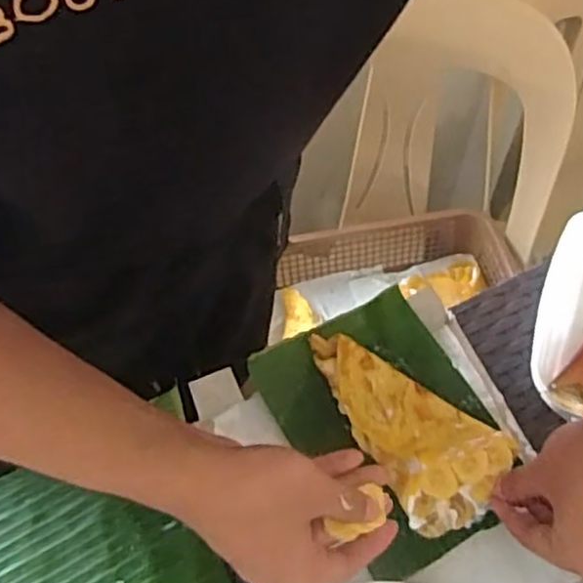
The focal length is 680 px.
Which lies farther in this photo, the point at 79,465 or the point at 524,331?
the point at 524,331

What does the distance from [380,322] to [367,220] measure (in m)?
0.442

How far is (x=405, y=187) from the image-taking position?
0.914 m

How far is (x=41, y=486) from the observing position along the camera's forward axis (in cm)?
48.6

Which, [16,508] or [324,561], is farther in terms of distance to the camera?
[16,508]

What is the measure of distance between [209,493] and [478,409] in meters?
0.241

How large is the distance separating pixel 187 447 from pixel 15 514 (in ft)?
0.680

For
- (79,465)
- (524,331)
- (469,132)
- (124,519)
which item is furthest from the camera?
(469,132)

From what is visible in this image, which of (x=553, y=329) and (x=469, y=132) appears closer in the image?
(x=553, y=329)

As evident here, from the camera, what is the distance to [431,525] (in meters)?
0.456

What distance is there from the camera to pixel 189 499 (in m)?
0.325

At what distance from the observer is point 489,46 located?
0.732 m

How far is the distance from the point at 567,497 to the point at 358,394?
160 millimetres

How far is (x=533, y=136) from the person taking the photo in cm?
76.0

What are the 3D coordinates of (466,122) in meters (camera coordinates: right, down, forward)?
(0.311, -0.299, 1.159)

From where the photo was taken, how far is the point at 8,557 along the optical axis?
1.511ft

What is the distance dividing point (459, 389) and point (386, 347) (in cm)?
6.4

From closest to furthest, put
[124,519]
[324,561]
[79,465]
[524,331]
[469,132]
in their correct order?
[79,465] → [324,561] → [124,519] → [524,331] → [469,132]

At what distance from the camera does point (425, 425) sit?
0.474 meters

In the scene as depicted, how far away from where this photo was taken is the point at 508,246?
85.2 centimetres

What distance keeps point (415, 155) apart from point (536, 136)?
0.167 meters

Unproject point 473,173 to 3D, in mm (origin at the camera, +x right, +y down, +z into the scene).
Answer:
(335, -217, 1201)

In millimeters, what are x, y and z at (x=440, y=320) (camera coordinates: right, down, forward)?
(119, 22, 526)
